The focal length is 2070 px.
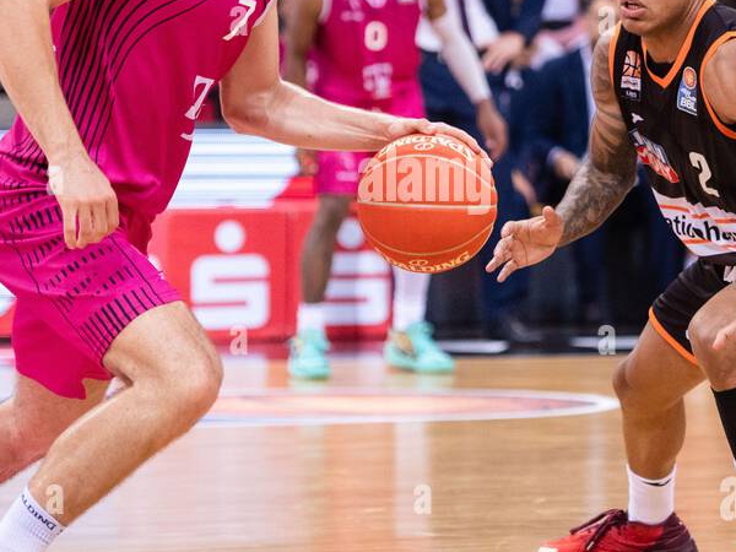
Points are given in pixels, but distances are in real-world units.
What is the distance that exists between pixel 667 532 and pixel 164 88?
6.56 feet

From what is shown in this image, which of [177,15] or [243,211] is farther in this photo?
[243,211]

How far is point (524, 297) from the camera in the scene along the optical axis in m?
12.5

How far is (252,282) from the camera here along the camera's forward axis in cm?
1151

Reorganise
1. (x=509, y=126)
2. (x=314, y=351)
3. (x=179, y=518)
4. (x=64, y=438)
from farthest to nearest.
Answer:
1. (x=509, y=126)
2. (x=314, y=351)
3. (x=179, y=518)
4. (x=64, y=438)

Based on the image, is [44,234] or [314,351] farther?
[314,351]

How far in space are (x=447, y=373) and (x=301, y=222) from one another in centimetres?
165

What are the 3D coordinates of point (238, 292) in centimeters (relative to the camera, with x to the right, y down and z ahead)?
(-71, 9, 1146)

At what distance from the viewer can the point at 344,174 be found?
10.2 meters

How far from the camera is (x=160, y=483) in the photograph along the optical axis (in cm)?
706

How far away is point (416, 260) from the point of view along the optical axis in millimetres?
5147

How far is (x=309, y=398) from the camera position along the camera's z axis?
30.5ft

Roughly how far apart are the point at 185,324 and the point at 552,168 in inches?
316

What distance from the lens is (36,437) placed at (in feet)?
15.5

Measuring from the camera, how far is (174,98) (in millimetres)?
4558

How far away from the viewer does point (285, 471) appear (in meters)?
7.26

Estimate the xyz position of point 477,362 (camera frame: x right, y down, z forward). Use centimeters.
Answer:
(58, 45, 1084)

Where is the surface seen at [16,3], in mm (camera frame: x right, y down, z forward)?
(-699, -543, 4129)

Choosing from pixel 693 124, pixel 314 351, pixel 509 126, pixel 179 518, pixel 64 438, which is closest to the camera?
pixel 64 438

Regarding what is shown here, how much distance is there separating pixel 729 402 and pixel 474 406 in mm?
3907

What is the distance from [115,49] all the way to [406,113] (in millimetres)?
5760

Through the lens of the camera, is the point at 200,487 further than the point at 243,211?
No

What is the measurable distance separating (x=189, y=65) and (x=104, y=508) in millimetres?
2375
